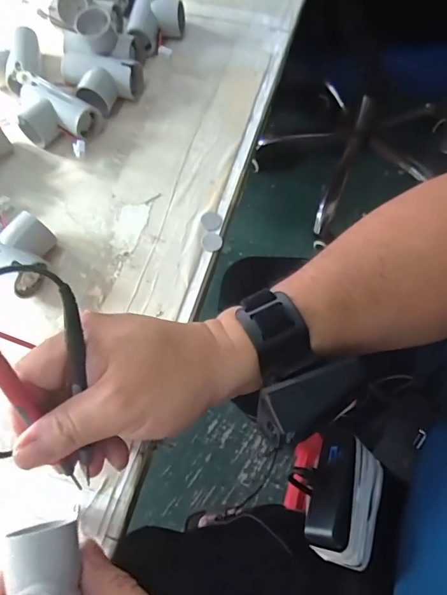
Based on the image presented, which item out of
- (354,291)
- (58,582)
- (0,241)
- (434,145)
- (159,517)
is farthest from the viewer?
(434,145)

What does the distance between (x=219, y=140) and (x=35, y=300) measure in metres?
0.23

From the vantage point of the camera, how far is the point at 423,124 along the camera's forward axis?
137.1cm

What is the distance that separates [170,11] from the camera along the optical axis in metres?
0.47

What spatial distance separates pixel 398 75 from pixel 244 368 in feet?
2.72

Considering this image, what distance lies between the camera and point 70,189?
40.1 cm

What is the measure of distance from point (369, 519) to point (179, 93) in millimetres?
415

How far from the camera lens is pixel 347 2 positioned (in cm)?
70.4

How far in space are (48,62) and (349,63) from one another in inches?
23.75

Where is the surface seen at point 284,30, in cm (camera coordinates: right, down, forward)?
(6.9, -30.4, 49.4)

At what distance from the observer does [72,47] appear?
0.46 metres

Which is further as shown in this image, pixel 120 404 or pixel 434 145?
pixel 434 145

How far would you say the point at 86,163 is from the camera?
16.24 inches

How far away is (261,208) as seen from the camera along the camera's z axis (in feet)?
4.26

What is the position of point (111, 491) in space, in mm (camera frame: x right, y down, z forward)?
(-73, 127, 285)

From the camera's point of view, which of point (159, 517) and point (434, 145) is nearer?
point (159, 517)

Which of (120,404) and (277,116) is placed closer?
(120,404)

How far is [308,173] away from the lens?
1.32 metres

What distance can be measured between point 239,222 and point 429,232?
1.03 m

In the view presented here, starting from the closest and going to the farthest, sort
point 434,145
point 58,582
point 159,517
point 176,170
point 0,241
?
point 58,582, point 0,241, point 176,170, point 159,517, point 434,145

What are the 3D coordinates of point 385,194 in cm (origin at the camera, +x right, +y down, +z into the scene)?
(49.9, -31.6, 133.9)

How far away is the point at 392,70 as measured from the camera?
842mm

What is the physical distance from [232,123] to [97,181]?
0.14 metres
